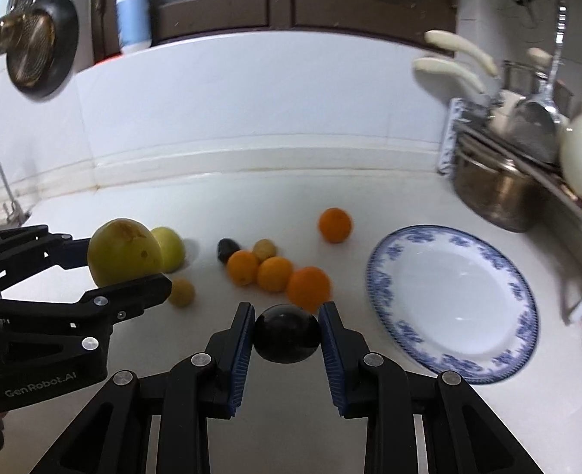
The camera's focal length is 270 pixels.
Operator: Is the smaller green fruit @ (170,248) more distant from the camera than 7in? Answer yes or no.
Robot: Yes
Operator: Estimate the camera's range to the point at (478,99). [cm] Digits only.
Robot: 39.1
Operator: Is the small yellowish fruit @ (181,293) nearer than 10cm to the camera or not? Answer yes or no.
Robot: No
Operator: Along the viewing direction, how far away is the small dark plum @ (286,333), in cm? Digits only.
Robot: 9.6
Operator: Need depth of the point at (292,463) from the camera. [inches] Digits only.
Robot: 5.1
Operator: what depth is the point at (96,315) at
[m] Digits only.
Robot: 0.079
